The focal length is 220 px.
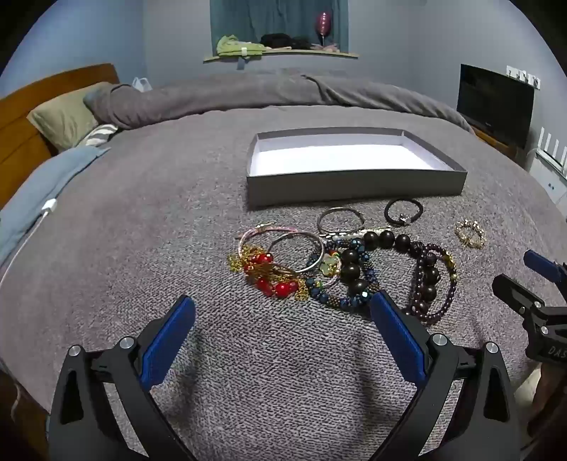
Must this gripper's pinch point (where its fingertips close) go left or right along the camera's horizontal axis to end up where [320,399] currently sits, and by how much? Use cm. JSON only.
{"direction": "right", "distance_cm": 2.2}

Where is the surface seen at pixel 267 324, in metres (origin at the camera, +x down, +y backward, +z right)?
(0.057, -0.131, -0.010)

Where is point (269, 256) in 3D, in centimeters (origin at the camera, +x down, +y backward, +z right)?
(1.5, -15.3, -1.0)

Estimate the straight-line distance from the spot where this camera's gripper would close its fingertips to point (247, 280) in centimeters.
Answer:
3.5

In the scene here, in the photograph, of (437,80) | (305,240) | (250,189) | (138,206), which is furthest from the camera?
(437,80)

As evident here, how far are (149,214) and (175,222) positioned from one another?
0.193 feet

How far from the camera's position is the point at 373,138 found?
1.193ft

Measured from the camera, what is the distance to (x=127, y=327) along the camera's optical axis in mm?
118

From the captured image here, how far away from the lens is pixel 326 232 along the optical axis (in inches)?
7.71

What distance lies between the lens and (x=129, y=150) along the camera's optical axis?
1.637ft

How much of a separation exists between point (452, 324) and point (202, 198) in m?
0.29

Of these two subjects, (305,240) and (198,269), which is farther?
(305,240)

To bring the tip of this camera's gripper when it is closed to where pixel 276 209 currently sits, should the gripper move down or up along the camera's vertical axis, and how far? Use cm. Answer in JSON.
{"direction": "up", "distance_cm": 6.0}

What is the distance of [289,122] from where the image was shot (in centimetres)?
51.4

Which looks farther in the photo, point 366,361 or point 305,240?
point 305,240

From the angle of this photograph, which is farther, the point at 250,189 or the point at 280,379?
the point at 250,189

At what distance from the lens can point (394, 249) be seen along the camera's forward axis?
172 mm

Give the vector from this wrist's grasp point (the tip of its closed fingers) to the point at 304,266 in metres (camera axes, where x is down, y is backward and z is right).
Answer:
(-0.010, -0.033, 0.016)

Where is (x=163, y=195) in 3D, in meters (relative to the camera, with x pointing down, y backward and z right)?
(-0.055, -0.275, -0.170)

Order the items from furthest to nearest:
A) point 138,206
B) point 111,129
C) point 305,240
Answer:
point 111,129 → point 138,206 → point 305,240

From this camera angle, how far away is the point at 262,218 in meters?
0.22

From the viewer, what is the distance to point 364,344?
0.397 feet

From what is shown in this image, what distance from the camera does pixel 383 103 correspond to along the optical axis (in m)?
0.69

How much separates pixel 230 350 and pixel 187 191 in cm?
22.9

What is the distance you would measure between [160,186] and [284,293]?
0.27 metres

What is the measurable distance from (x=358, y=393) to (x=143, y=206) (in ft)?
1.04

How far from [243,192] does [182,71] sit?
240.7 cm
